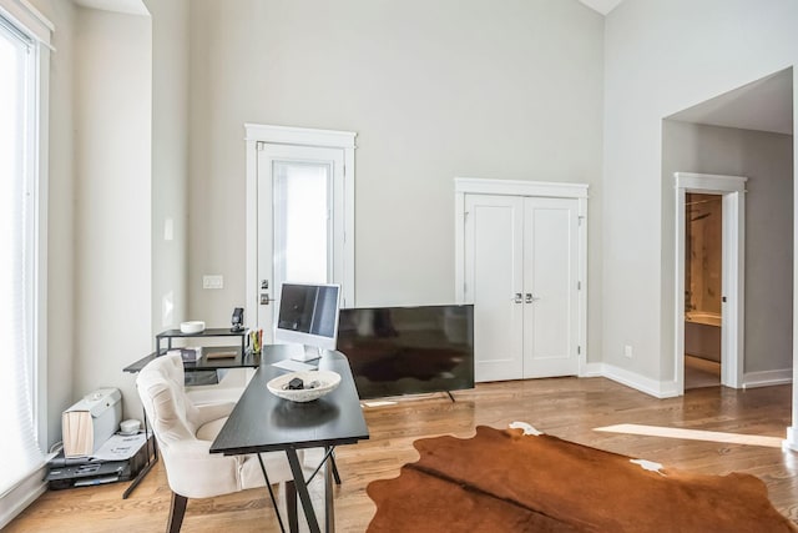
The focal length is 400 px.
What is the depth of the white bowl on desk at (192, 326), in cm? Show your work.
Edge pixels: (179, 327), (205, 327)
True size ≈ 18.3 cm
Size in the image = 205 − 179 = 26 px
Depth = focal length × true size ÷ size in the image = 400 × 18.3 ÷ 26 = 281.5 cm
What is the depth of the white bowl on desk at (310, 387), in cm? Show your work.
Edge pixels: (265, 386), (341, 380)
True size ≈ 33.3 cm
Size in the image = √((341 − 265)² + (386 − 380)²) = 76 px
Depth = focal length × true size ÷ size in the image = 400 × 33.3 ÷ 76 = 175.3 cm
